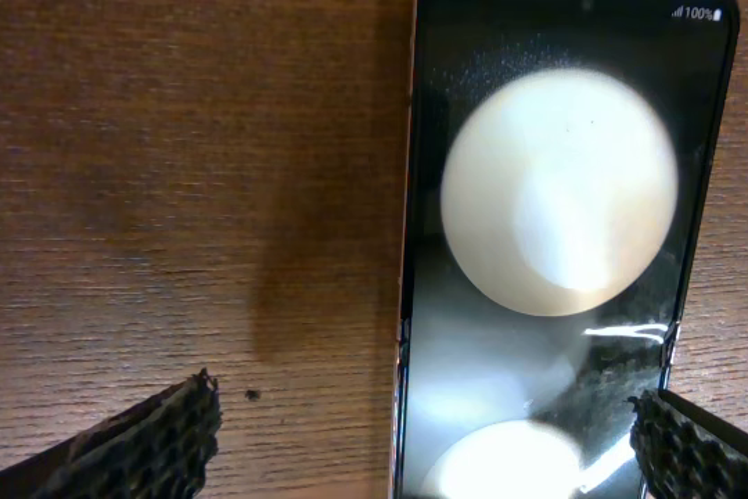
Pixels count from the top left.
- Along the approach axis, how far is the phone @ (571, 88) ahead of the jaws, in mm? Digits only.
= 34
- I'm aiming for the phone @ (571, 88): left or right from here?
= right
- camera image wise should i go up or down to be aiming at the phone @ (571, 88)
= up
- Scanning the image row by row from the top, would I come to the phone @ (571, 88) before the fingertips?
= yes
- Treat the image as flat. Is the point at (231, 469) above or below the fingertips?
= below
